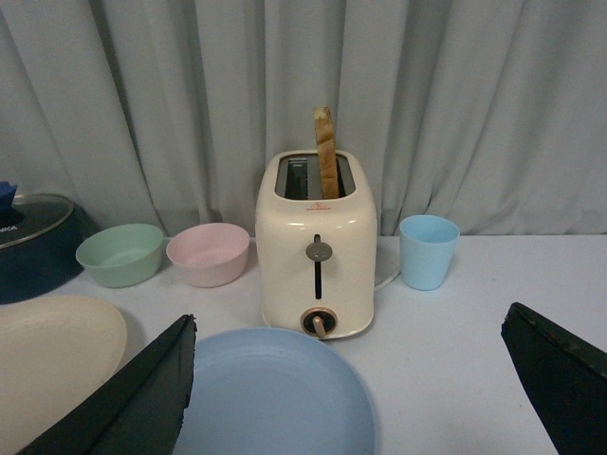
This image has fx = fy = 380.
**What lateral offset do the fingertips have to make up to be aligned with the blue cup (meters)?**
right 0.137

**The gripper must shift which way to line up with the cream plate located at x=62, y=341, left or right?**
left

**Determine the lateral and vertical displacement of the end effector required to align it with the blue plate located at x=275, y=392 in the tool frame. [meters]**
left 0.037, down 0.253

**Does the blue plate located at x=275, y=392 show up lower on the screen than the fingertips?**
yes

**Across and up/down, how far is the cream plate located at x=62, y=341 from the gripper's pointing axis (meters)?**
left 0.287, down 0.255

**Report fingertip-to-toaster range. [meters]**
0.250

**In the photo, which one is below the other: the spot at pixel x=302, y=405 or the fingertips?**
the spot at pixel x=302, y=405

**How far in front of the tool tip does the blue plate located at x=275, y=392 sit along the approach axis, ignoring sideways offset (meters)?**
0.165

